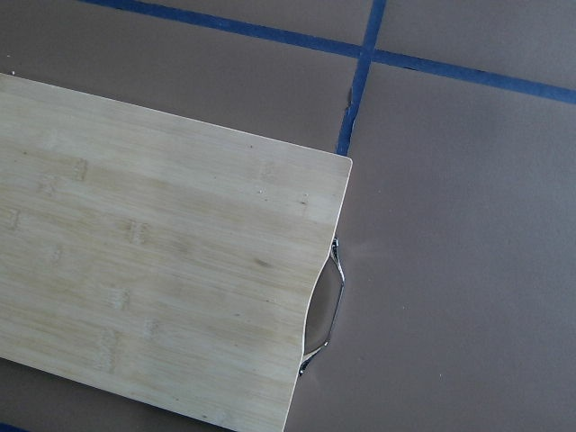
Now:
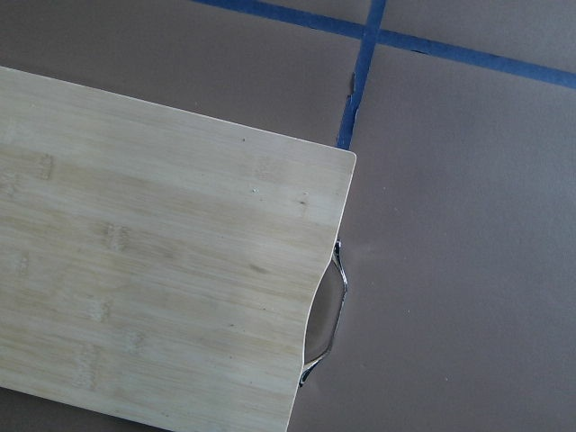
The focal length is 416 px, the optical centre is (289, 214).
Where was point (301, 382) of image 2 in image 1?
[301, 371]
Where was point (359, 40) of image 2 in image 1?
[356, 59]
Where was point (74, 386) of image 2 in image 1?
[95, 368]
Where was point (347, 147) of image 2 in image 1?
[346, 153]
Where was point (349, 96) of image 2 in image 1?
[347, 108]
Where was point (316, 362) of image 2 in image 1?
[315, 352]
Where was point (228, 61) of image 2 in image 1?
[239, 78]
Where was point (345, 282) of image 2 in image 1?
[342, 277]
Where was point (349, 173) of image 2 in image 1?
[346, 176]
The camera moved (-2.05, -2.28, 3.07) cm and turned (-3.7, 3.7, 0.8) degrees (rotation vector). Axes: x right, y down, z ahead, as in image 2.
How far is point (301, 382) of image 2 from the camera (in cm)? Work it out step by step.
Match in image 1: (301, 371)
Lens distortion: small
Corrected for the turn = (301, 371) rotated by (3.7, -3.7, -0.8) degrees = (276, 341)
Disparity in y = 341 - 382 = -41 px
Pixels from centre = 341 - 214 = 127 px
Depth = (focal length * move down - pixels from centre * move ahead) / disparity = (416 * (-2.28) - 127 * 3.07) / (-41) = (-948.48 - 389.89) / (-41) = -1338.37 / (-41) = 32.6 cm
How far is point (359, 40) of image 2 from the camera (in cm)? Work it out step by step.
Match in image 1: (356, 59)
Lens distortion: small
Corrected for the turn = (356, 59) rotated by (3.7, -3.7, -0.8) degrees = (328, 28)
Disparity in x = 328 - 359 = -31 px
Pixels from centre = 328 - 289 = 39 px
Depth = (focal length * move right - pixels from centre * move ahead) / disparity = (416 * (-2.05) - 39 * 3.07) / (-31) = (-852.8 - 119.73) / (-31) = -972.53 / (-31) = 31.4 cm
